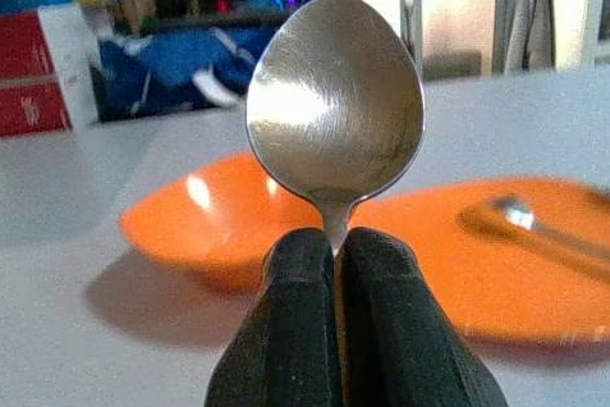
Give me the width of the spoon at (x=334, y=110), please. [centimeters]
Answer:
~4.7 centimeters.
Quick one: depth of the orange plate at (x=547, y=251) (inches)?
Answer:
~15.1 inches.
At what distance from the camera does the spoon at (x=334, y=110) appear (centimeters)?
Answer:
~13.1 centimeters.
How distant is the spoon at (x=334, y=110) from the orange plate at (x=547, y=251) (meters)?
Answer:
~0.314 meters.
